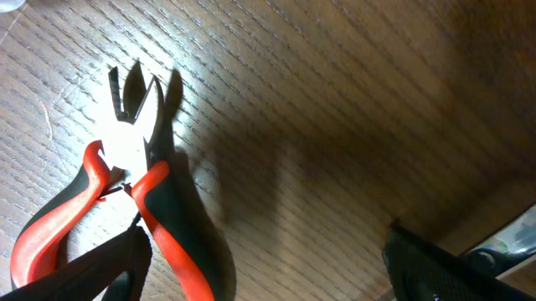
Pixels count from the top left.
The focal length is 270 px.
Quick sanity check: is the pliers closer than 10 cm to the end effector tips? Answer yes or no.
Yes.
